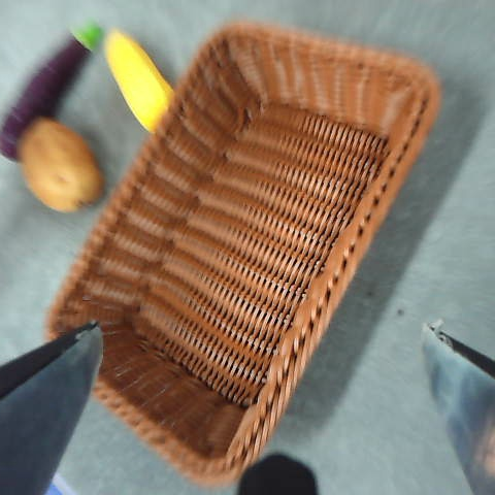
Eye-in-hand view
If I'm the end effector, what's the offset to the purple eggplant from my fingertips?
22.8 cm to the left, 4.4 cm up and 37.4 cm forward from the fingertips.
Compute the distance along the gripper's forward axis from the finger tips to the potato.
28.4 cm or so.
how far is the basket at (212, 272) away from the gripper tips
About 23.2 cm from the basket.
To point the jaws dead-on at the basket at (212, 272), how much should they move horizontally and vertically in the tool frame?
Aligning the claw with the basket at (212, 272) in the gripper's frame takes 4.5 cm to the left and 7.8 cm down.
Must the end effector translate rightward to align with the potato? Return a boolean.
false
